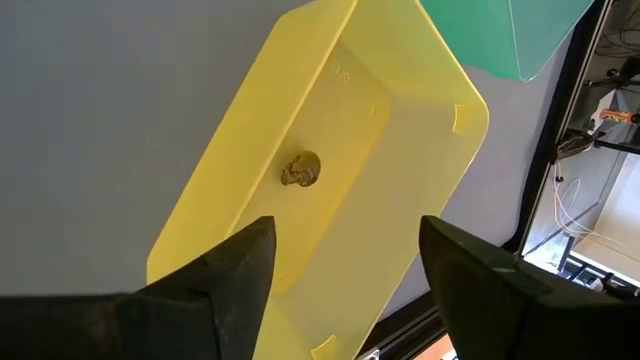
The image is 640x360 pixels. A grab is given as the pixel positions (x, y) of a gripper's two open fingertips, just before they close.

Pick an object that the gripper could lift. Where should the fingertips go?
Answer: [[271, 215], [326, 120]]

